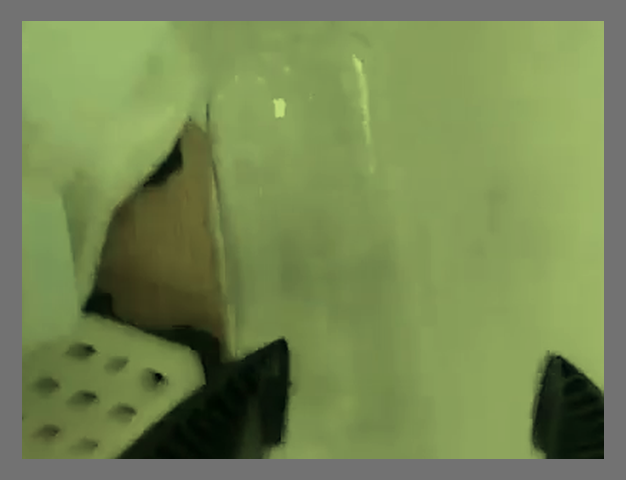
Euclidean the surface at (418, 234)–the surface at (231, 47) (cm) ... 7.1
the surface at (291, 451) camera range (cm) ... 16.8
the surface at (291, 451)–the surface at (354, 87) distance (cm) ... 9.8
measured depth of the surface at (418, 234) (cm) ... 16.9
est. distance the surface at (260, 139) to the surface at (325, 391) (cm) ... 6.9
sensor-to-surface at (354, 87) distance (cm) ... 17.5
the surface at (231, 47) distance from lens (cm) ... 17.8
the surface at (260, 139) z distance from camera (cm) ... 17.6
